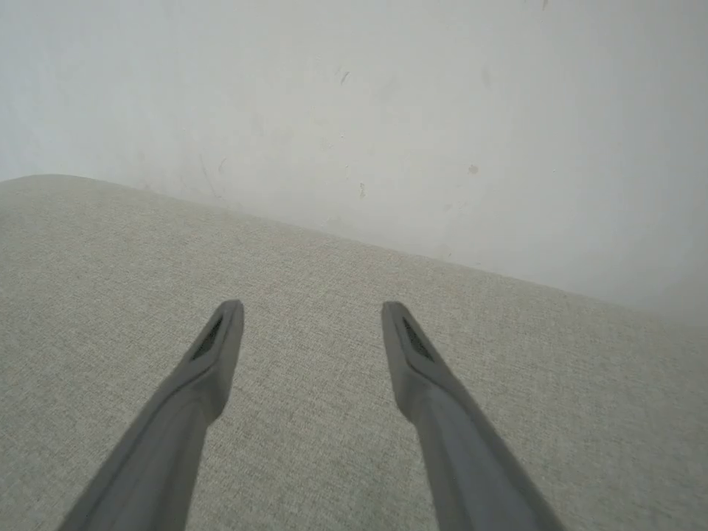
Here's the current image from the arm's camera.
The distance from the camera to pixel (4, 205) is 0.37 metres.
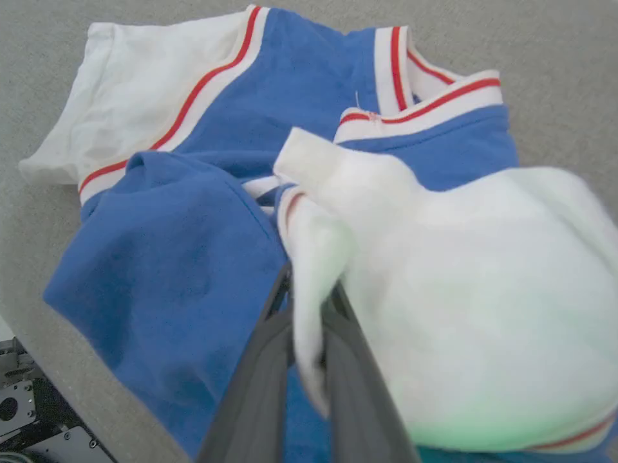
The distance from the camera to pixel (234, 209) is 0.14 metres.
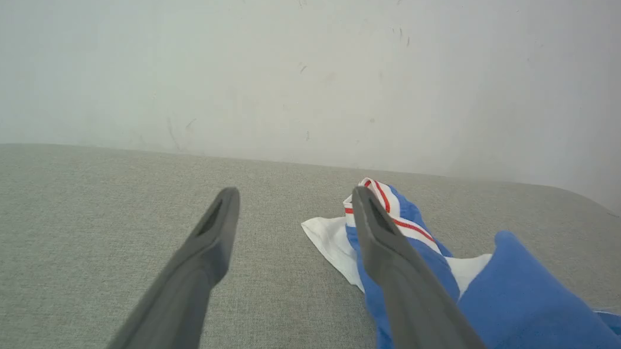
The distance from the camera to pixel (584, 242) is 0.37 metres.
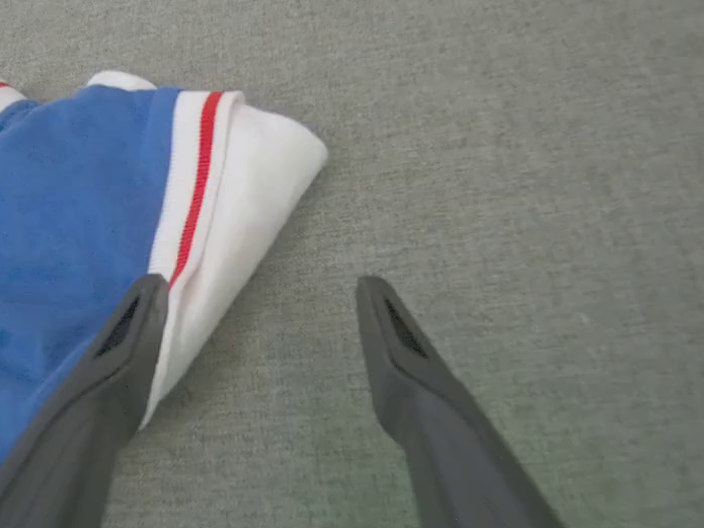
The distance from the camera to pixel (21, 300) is 0.12 metres.
